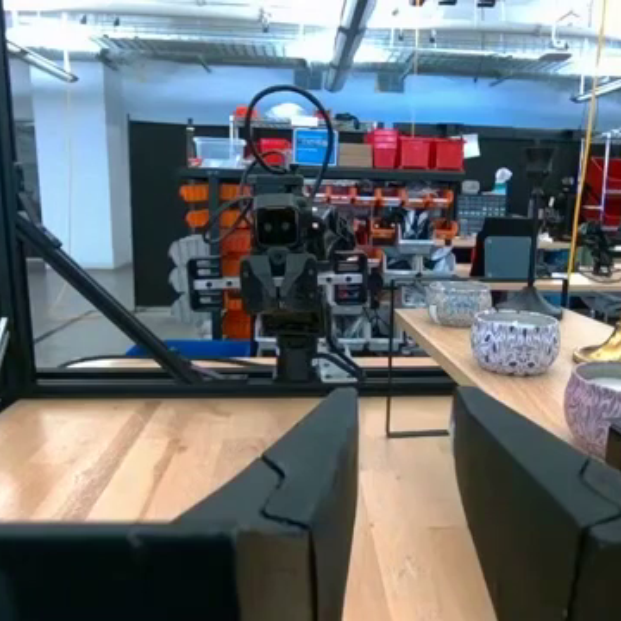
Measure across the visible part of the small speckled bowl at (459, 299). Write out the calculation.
Physical span: about 5.9 cm
Edge pixels: (426, 304), (490, 304)
Span in the image = 490 - 426 = 64 px
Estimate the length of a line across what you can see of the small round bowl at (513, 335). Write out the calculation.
Physical span: about 5.9 cm
Edge pixels: (471, 343), (559, 343)
Span in the image = 559 - 471 = 88 px
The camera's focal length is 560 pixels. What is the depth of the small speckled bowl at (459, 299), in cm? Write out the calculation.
Depth = focal length * physical span / span in the image = 560 * 5.9 / 64 = 51.6 cm
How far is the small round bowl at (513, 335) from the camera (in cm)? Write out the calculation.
Depth = focal length * physical span / span in the image = 560 * 5.9 / 88 = 37.5 cm
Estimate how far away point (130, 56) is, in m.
4.854
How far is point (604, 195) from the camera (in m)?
4.231
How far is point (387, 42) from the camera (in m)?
4.703
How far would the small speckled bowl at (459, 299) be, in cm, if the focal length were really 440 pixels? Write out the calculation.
Depth = focal length * physical span / span in the image = 440 * 5.9 / 64 = 40.6 cm
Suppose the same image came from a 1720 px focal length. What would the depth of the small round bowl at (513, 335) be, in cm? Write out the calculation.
Depth = focal length * physical span / span in the image = 1720 * 5.9 / 88 = 115.3 cm
